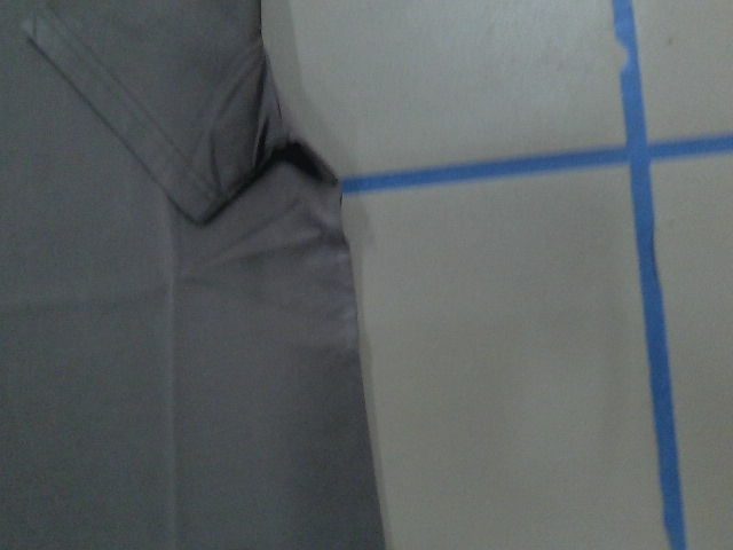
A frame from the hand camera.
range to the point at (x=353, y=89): 298 mm.
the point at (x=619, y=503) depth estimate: 273 mm.
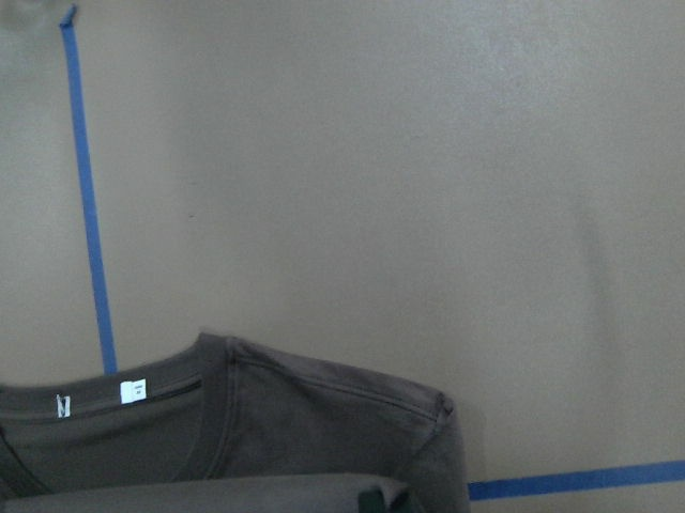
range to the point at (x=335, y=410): 282 mm.
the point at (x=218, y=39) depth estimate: 321 mm.
